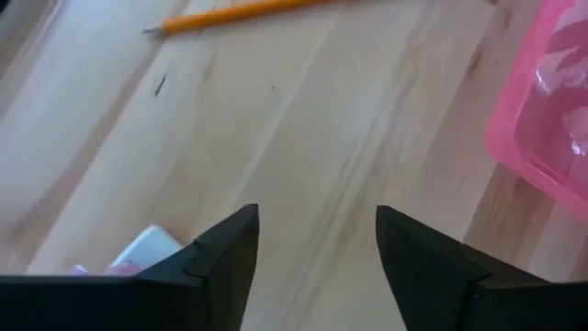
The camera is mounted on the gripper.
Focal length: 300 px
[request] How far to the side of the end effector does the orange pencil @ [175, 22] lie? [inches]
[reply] Around 3.3in left.
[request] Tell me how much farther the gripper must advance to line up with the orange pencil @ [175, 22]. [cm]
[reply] About 10.0cm along the axis.
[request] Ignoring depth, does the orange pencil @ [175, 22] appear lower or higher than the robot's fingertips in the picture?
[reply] In the picture, the orange pencil @ [175, 22] appears higher than the robot's fingertips.
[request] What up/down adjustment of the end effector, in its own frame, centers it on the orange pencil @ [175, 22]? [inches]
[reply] Go 3.0in up.
